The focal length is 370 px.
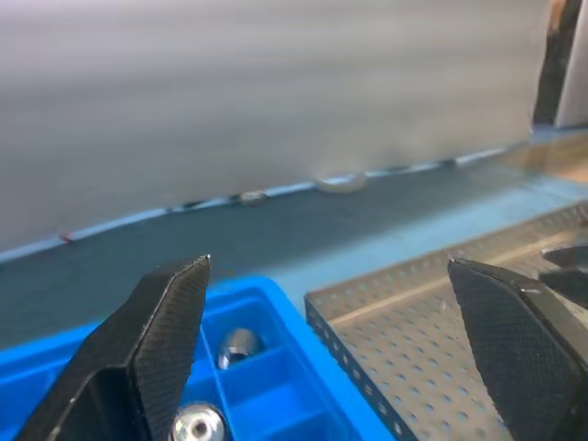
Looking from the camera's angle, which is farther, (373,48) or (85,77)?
(373,48)

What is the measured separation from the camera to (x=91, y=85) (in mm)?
463

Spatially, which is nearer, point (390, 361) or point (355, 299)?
point (390, 361)

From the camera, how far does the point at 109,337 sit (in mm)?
65

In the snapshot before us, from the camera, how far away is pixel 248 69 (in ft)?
1.714

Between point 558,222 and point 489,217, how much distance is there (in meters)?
0.078

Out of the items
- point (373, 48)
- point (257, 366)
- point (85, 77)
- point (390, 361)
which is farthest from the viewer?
point (373, 48)

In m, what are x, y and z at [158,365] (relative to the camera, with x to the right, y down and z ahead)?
(-0.026, 0.028, 0.068)

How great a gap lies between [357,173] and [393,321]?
1.229 ft

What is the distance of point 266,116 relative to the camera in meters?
0.559

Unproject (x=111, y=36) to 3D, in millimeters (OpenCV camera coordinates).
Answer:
(-232, -234, 451)

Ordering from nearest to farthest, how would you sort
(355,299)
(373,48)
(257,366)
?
1. (257,366)
2. (355,299)
3. (373,48)

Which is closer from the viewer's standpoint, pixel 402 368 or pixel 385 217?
pixel 402 368

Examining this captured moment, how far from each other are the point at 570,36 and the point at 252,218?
2.713 ft

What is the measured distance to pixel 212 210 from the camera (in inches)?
23.09

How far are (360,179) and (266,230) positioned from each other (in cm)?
21.7

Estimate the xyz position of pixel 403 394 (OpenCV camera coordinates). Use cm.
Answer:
(7.5, 12.1, 24.7)

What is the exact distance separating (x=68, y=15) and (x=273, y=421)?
49.7 centimetres

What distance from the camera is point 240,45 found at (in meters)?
0.506

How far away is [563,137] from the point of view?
0.805 meters

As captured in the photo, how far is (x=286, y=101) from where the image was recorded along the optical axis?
1.834ft

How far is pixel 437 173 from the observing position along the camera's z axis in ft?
2.163
